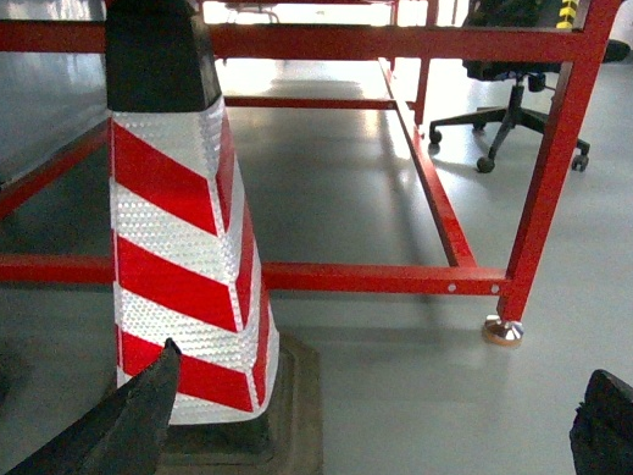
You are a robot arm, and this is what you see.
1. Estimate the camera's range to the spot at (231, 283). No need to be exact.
about 58 centimetres
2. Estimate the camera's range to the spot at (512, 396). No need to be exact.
about 83 centimetres
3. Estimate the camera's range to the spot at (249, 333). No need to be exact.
about 62 centimetres
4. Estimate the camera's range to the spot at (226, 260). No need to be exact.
about 57 centimetres
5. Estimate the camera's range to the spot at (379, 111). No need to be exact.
about 246 centimetres
